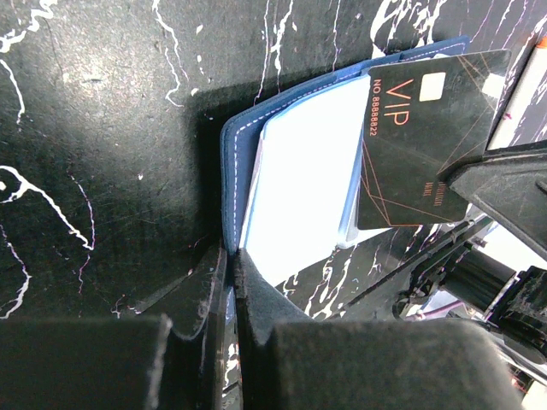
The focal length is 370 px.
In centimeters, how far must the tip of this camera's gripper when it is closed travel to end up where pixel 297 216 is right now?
3.3

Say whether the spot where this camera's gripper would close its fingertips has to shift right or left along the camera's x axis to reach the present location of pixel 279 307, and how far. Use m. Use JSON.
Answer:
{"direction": "right", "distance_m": 0.019}

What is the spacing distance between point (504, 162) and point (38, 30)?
182 millimetres

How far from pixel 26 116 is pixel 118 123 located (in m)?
0.022

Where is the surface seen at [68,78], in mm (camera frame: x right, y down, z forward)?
(-47, -29, 80)

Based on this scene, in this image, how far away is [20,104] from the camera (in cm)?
7.5

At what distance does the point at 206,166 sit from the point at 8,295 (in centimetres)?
7.0

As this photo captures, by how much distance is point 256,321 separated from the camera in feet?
0.248

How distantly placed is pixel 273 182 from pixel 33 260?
80mm

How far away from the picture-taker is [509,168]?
17.3cm

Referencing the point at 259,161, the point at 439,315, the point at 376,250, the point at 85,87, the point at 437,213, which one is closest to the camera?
the point at 85,87

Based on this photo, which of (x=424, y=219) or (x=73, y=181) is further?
(x=424, y=219)

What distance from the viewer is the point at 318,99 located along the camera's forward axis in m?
0.132

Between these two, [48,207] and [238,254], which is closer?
[48,207]

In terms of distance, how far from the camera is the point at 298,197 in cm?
15.2

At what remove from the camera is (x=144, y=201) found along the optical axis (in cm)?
11.2

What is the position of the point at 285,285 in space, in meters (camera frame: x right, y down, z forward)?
(0.006, 0.045, 0.208)

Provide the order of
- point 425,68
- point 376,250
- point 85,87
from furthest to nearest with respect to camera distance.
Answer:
1. point 376,250
2. point 425,68
3. point 85,87

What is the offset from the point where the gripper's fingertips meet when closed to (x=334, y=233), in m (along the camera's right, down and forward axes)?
(0.049, -0.004, 0.046)

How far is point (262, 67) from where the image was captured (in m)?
0.119

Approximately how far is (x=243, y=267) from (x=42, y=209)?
60 mm

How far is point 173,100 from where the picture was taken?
10.2 centimetres

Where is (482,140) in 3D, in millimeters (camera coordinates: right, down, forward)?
(91, -28, 171)

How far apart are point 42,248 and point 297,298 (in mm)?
162

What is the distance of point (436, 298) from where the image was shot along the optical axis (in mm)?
520

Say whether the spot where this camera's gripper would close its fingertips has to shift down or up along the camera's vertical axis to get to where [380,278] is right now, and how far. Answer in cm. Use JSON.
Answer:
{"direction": "down", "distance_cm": 4.5}

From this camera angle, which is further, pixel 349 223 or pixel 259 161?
pixel 349 223
